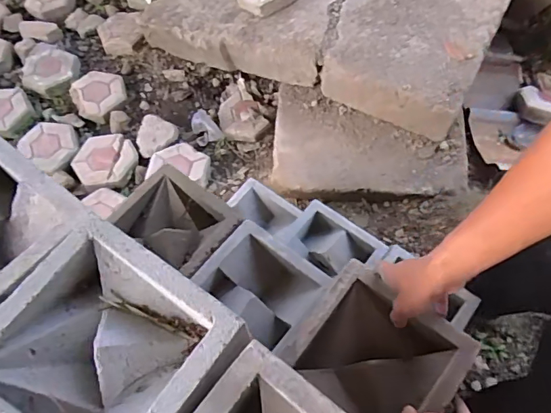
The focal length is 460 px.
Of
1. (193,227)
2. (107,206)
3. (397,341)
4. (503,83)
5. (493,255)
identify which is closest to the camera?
(493,255)

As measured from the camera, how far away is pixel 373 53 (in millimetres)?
1372

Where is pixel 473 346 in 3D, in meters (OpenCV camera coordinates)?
(0.253, 0.179, 0.588)

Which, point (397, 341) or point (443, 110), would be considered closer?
point (397, 341)

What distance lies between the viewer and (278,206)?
1.173 metres

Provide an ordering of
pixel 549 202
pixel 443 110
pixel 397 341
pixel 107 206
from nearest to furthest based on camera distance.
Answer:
pixel 549 202 < pixel 397 341 < pixel 443 110 < pixel 107 206

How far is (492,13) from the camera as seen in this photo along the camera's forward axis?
143.5 cm

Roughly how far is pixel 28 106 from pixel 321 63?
1.057 metres

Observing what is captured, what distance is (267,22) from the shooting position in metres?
1.502

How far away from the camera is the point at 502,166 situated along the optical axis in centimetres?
143.5

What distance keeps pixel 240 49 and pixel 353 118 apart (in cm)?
43.3

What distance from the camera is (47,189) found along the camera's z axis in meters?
0.501

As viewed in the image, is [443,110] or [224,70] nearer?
[443,110]

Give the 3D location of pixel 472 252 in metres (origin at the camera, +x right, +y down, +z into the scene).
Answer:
(0.199, 0.047, 0.463)

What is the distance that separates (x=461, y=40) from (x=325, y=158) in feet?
1.775

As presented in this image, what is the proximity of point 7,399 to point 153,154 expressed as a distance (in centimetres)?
119.3

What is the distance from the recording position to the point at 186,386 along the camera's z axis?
15.64 inches

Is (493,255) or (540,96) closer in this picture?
(493,255)

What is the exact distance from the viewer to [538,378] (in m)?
0.662

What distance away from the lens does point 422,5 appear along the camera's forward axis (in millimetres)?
1459

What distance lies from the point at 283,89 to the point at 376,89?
36.5 cm

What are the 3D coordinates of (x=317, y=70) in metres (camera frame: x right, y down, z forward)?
(0.132, -0.424, 1.439)

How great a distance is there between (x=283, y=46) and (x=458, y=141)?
0.608 m
